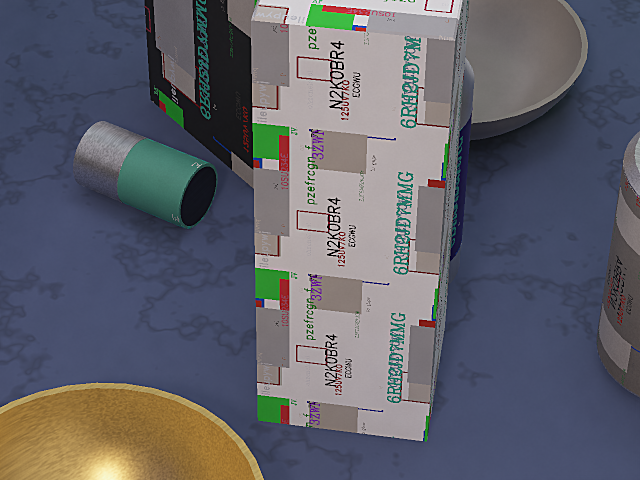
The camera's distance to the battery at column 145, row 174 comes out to eighty-seven centimetres.
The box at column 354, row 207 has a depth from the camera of seventy-one centimetres.
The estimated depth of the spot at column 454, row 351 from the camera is eighty-three centimetres.
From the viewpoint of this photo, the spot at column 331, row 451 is seventy-nine centimetres away.
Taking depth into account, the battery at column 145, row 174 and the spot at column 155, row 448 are seventeen centimetres apart.
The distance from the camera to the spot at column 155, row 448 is seventy-five centimetres.
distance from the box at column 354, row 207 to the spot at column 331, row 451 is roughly thirteen centimetres
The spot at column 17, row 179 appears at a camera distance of ninety-one centimetres.
